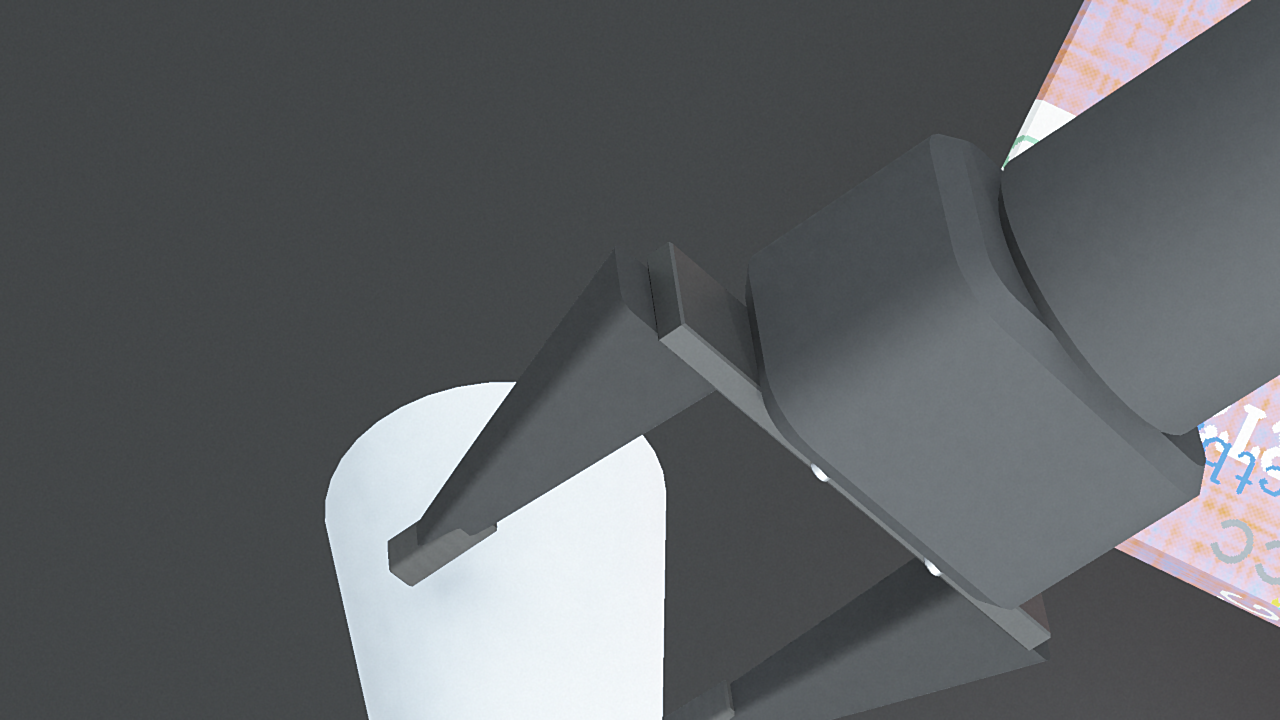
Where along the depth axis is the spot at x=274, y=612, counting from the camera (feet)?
6.7
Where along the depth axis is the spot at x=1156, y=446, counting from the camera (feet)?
2.4
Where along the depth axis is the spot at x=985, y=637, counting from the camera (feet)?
2.6
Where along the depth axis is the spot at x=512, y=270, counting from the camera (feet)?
6.8
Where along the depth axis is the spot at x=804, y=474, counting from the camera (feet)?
6.7
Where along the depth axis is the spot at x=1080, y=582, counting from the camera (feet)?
6.7
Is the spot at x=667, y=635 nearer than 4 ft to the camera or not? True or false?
false
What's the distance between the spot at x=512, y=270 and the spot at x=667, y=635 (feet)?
0.7
